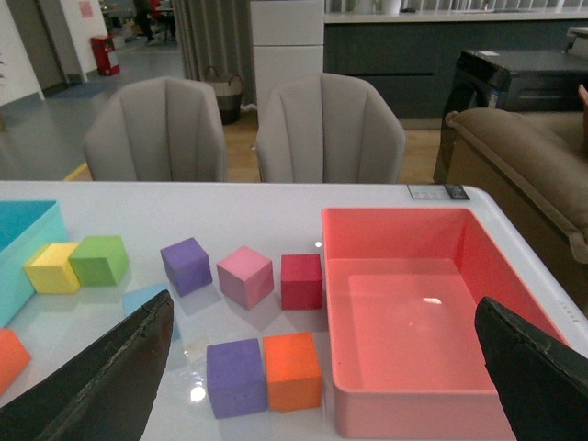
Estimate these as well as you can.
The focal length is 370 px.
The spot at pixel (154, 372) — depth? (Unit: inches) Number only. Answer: 3.5
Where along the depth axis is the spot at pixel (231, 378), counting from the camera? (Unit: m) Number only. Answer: 0.394
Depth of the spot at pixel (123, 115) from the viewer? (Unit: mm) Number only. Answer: 1134
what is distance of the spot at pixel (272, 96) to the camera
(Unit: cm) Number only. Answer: 104.7
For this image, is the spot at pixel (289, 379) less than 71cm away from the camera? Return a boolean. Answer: True
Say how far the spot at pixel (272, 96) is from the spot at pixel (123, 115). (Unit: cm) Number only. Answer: 47.9
